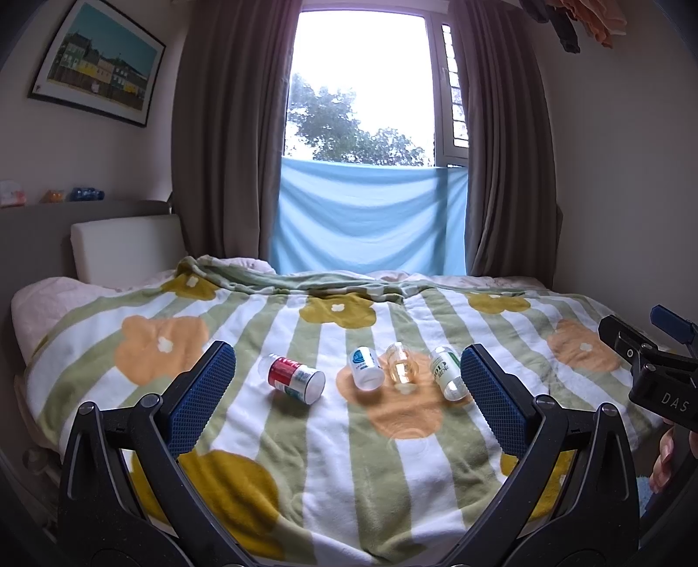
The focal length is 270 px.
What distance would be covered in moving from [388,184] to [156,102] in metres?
1.370

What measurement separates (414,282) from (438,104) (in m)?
1.084

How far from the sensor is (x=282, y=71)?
1.068 m

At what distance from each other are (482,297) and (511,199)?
70.9cm

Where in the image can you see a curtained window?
(361, 87)

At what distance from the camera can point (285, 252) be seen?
1.452 m

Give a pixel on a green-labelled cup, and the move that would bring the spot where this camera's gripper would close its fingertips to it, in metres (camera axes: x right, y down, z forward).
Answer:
(448, 371), offset (0.184, 0.158, 0.320)

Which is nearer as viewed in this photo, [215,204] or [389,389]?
[389,389]

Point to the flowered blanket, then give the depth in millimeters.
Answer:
[331, 457], 316 millimeters

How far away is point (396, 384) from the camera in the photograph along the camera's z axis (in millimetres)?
514

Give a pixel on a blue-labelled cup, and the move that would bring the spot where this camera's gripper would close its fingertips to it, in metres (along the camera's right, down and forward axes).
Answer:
(366, 368), offset (0.033, 0.155, 0.354)

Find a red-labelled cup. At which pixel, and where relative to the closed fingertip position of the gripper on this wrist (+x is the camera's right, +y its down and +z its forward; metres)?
(292,377), offset (-0.099, 0.160, 0.310)

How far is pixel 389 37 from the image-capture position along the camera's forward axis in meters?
1.213

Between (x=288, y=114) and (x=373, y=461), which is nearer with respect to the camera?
(x=373, y=461)

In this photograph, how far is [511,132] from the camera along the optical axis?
1144 mm

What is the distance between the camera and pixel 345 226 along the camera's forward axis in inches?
56.18

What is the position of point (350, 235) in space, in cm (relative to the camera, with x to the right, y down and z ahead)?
(0.4, -17.2, 143.6)

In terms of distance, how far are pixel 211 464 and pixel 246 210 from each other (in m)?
1.104

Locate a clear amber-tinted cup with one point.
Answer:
(401,363)

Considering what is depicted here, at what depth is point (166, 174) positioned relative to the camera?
1.146 meters

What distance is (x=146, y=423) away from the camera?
0.052 meters

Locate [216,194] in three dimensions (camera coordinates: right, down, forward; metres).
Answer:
(-0.647, -0.357, 1.167)

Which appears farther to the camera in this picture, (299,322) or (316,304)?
(316,304)
